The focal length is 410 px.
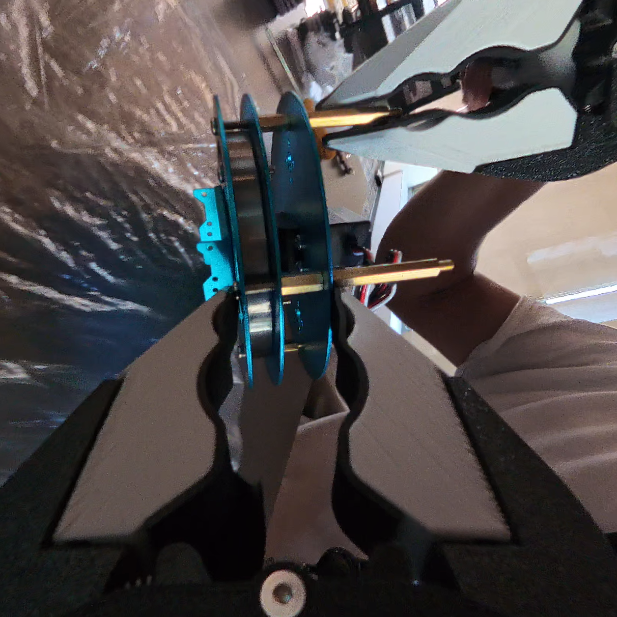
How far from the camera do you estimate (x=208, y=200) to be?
139mm

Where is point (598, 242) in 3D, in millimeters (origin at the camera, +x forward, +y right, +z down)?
(2931, 1965, -430)

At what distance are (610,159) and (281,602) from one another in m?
0.215

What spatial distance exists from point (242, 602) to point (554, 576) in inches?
1.71

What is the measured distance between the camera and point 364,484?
0.226 feet

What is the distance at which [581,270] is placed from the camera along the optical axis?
2816 mm

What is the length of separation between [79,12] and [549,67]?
201 millimetres

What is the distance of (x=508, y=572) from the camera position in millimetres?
57

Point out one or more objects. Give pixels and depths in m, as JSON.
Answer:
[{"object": "blue metal disc assembly", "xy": [298, 222], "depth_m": 0.144}]

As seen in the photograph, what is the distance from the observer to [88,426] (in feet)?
0.252

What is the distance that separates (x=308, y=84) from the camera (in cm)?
49.0

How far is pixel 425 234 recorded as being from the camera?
369mm

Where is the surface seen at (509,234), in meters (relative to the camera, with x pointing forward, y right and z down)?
(3.356, 1.574, -0.563)

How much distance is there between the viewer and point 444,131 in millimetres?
173
